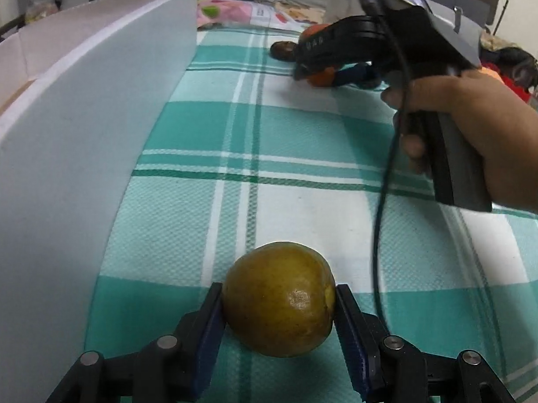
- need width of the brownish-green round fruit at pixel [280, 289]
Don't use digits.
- Four centimetres
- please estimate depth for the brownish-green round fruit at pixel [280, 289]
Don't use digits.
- Nine centimetres
